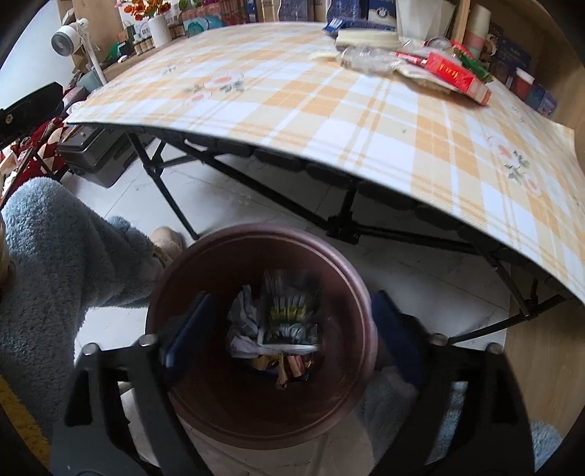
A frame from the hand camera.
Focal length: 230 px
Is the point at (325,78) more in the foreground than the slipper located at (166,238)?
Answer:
Yes
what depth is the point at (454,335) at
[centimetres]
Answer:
47.3 cm
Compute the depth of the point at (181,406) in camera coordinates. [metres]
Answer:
0.169 m
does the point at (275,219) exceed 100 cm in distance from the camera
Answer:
No
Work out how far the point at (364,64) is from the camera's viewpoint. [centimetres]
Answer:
16.6 cm
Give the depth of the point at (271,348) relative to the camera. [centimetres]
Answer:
29.9 cm
